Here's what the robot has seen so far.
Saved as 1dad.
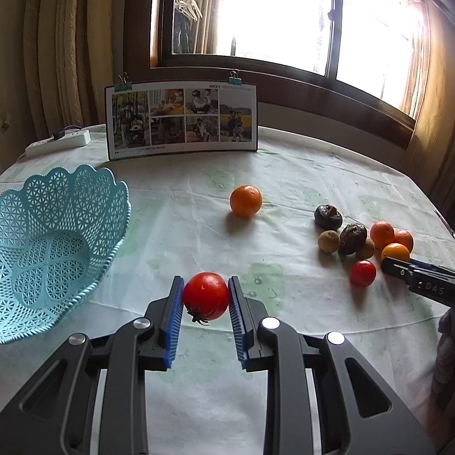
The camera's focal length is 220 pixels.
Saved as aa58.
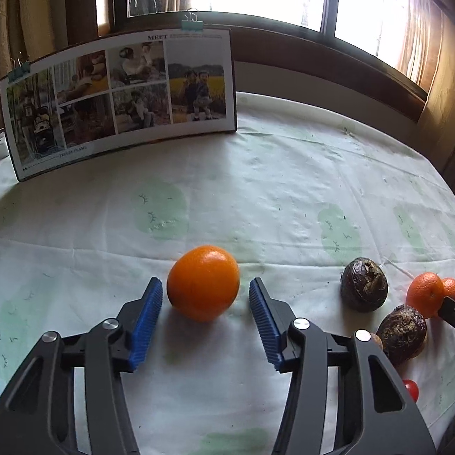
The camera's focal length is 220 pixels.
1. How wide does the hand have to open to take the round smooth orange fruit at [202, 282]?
roughly 0.040 meters
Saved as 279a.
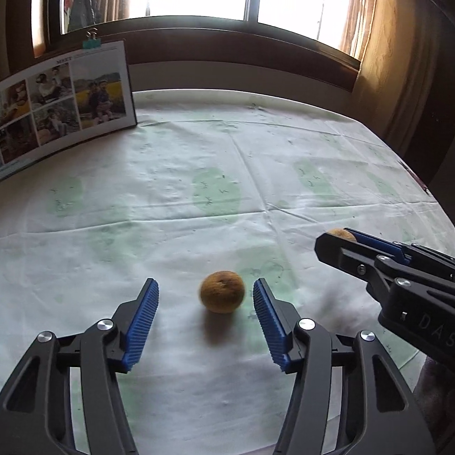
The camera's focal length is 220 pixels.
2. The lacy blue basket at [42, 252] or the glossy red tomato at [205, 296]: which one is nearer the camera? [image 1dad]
the glossy red tomato
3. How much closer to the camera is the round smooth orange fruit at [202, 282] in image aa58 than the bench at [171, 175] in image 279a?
0.109 meters
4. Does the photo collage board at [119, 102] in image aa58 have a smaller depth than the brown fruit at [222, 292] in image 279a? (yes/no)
no
